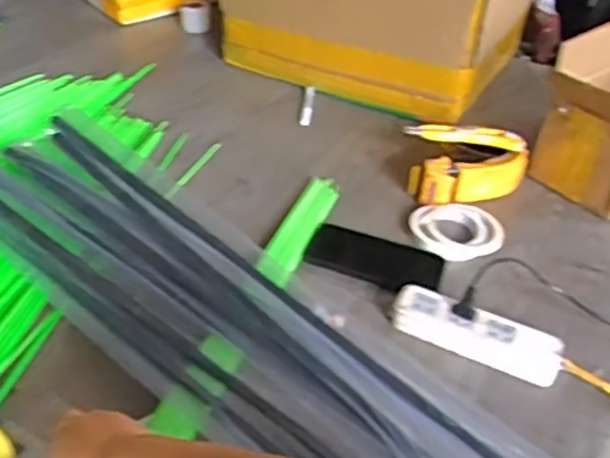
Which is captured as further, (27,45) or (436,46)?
(27,45)

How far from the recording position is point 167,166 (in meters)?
0.99

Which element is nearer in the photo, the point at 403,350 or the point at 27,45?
the point at 403,350

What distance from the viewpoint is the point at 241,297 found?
0.76 meters

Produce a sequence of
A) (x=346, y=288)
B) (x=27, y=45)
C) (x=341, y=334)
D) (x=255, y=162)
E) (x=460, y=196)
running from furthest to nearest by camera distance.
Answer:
(x=27, y=45) > (x=255, y=162) > (x=460, y=196) > (x=346, y=288) > (x=341, y=334)

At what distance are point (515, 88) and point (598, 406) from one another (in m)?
0.54

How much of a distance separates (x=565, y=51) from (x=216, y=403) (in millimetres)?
607

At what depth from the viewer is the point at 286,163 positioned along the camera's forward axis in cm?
104.4

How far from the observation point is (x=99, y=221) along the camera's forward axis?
0.84 meters

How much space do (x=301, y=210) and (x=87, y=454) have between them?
0.51 meters

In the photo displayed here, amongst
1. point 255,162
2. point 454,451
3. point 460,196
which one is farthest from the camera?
point 255,162

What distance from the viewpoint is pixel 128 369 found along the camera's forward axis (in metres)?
0.70

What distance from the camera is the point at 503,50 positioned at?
1.14 metres

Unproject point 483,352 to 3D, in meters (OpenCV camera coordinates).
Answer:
(0.185, 0.128, 0.765)

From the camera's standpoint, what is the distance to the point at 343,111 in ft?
3.67

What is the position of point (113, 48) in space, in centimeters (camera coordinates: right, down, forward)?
(-35.0, -33.2, 124.6)

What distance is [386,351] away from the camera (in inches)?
28.25

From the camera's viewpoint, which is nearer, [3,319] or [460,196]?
[3,319]

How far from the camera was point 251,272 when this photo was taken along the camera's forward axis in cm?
79.3

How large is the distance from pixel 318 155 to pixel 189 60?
1.075 ft

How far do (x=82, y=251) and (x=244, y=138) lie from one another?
34.5cm

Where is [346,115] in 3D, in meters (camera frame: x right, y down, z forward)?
(0.065, -0.181, 1.113)
